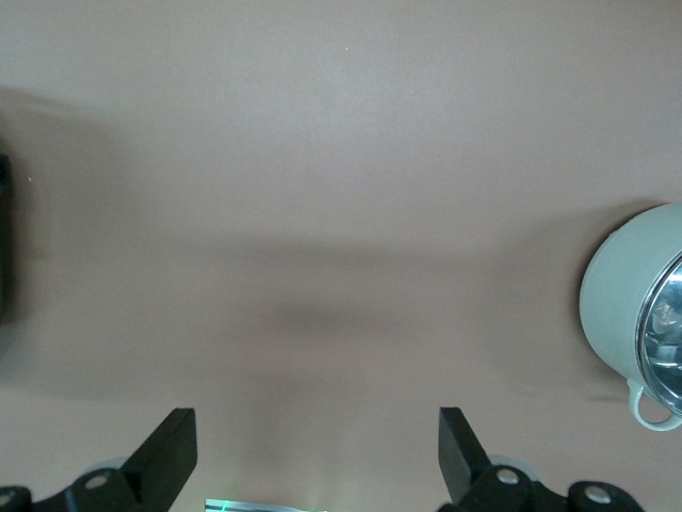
What depth does the camera see the surface at <217, 291> at?
(A) 57.2 centimeters
(B) 109.5 centimeters
-> (A) 57.2 centimeters
Determine the distance from the surface at <218, 418> to the surface at <230, 172>.
(A) 21.6 centimeters
(B) 7.5 centimeters
(C) 12.8 centimeters
(D) 36.6 centimeters
-> (D) 36.6 centimeters
depth from camera for the surface at <218, 418>
(A) 62.1 centimeters
(B) 130.2 centimeters
(C) 273.0 centimeters
-> (A) 62.1 centimeters
